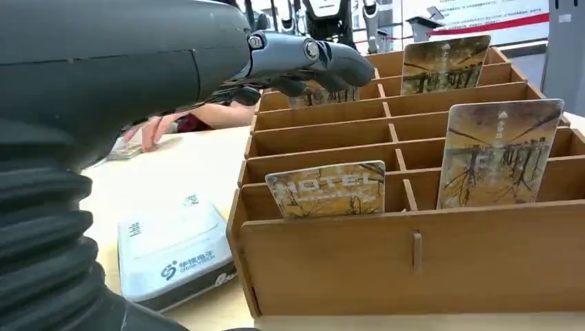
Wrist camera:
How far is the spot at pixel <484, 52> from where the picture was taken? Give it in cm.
19.4
